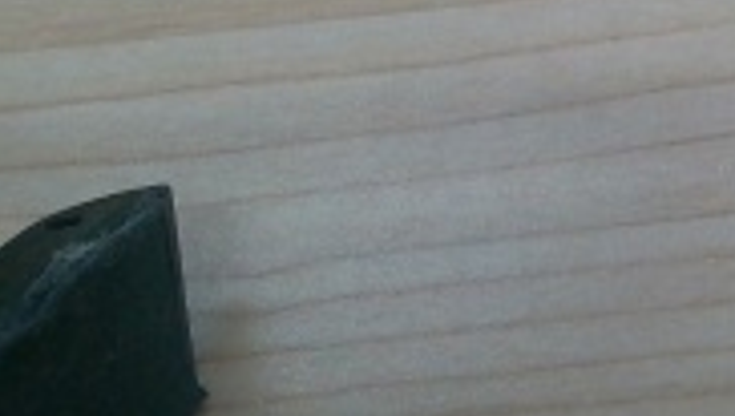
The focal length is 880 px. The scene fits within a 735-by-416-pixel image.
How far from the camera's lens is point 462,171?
0.110 m

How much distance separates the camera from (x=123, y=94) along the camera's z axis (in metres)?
0.121

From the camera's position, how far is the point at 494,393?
0.321ft

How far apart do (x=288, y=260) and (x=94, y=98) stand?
0.116 feet

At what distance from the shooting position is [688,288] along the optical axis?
0.099m

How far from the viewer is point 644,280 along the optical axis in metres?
0.100

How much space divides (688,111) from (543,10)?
0.025m

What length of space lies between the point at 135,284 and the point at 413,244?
1.46 inches

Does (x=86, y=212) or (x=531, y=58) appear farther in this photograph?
(x=531, y=58)

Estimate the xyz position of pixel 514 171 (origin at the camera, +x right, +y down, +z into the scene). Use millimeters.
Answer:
(19, -5, 109)

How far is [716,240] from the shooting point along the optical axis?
0.101 m

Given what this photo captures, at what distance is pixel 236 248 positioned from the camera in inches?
4.33

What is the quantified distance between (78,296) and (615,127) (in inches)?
2.64

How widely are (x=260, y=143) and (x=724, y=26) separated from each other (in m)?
0.064

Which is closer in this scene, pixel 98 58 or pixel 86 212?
pixel 86 212

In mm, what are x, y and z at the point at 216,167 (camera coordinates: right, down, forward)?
(-18, -5, 115)

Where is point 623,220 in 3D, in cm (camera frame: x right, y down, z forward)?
(3.1, 0.1, 10.4)

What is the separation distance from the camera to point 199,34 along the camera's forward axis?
0.124m

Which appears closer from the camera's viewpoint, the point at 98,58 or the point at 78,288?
the point at 78,288

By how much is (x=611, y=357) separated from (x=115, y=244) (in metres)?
0.054

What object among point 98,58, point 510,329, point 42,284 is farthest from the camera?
point 98,58

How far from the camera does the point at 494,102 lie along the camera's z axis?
0.371 ft

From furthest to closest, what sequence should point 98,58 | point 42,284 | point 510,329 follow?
point 98,58 → point 510,329 → point 42,284
